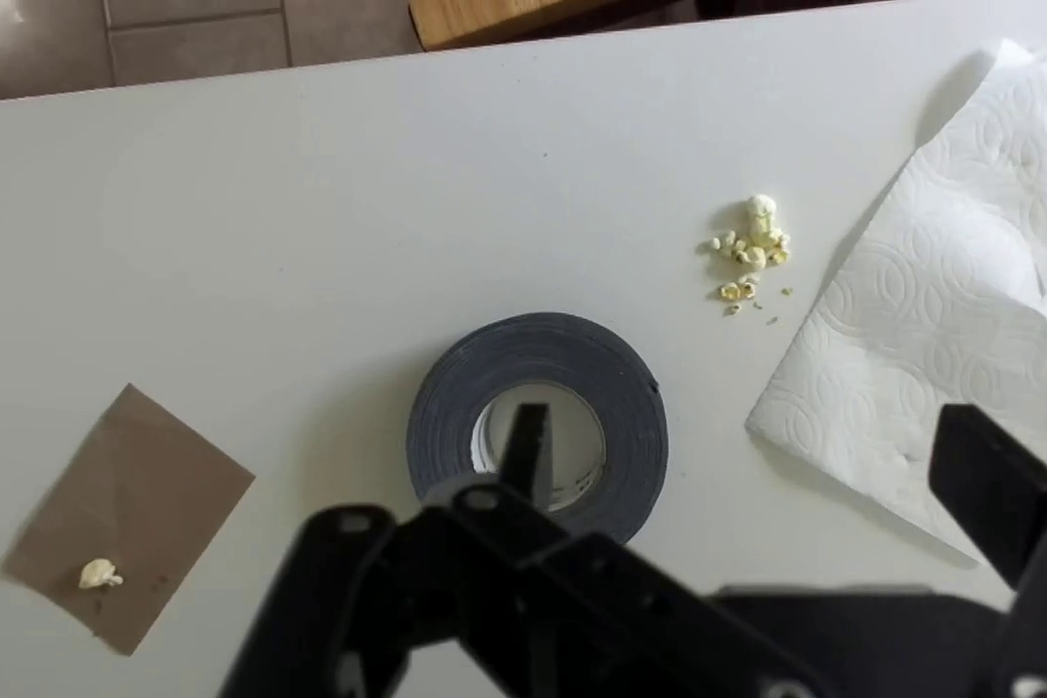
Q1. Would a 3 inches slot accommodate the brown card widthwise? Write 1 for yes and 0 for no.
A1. 0

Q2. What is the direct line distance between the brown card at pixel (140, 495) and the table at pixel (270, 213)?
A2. 8.5 inches

